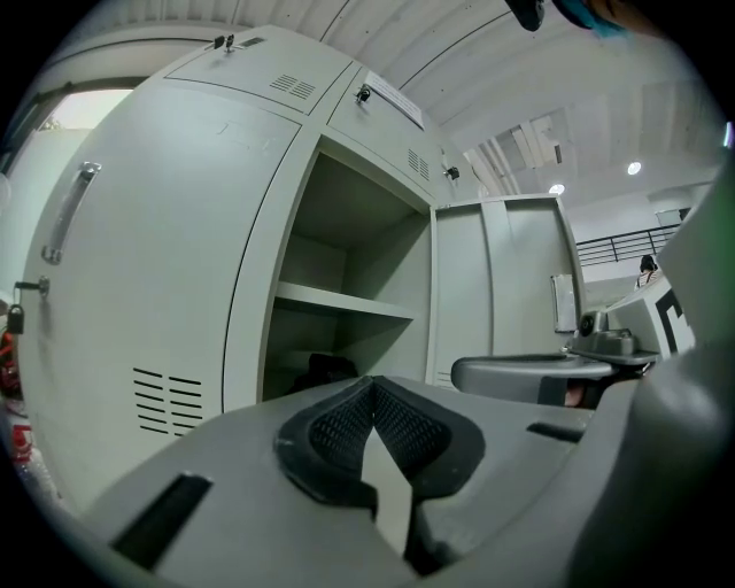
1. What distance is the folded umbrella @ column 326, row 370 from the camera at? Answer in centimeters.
35.2cm
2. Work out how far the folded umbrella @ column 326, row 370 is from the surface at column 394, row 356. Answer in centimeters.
14.9cm
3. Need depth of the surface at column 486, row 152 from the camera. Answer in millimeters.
2961mm
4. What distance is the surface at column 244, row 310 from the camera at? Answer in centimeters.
13.2cm
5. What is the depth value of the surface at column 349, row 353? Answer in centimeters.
50.3cm
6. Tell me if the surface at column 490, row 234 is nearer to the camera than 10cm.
No
